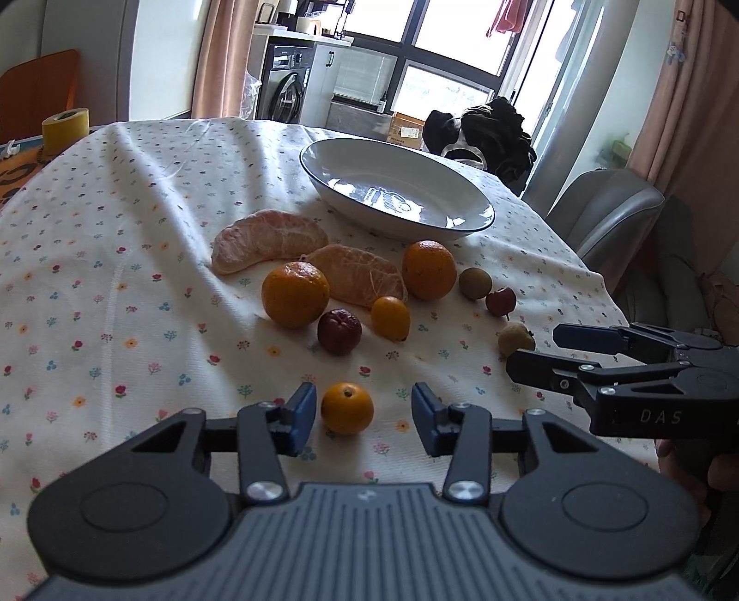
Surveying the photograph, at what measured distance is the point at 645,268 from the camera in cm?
107.7

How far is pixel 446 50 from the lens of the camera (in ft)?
6.904

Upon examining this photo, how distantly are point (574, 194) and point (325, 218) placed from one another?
1217 mm

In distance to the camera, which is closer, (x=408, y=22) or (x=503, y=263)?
(x=503, y=263)

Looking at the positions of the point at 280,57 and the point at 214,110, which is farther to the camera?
the point at 280,57

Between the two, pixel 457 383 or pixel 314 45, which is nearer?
pixel 457 383

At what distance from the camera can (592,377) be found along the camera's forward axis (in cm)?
13.0

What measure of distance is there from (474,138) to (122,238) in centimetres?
124.7

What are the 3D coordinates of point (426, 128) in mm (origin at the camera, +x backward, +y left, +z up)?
(-1175, -234, 688)

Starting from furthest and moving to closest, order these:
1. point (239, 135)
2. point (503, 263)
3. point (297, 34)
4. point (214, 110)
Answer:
point (297, 34), point (214, 110), point (239, 135), point (503, 263)

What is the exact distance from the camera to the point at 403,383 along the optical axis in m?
0.194

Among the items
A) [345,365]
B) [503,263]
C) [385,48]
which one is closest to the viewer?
[345,365]

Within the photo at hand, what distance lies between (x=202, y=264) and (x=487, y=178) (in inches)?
20.87

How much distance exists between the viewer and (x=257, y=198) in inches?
11.60

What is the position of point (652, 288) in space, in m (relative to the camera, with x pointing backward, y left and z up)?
(-1.048, -1.189, 0.080)

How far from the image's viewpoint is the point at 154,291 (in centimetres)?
19.1

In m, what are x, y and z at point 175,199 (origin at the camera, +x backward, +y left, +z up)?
(-0.257, 0.166, 0.095)

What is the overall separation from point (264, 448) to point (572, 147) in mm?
1460

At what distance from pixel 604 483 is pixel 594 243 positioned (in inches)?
40.08

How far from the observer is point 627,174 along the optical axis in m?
0.909

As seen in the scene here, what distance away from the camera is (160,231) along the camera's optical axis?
0.737ft

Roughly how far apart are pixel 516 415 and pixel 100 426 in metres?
0.237

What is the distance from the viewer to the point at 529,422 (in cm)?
8.4
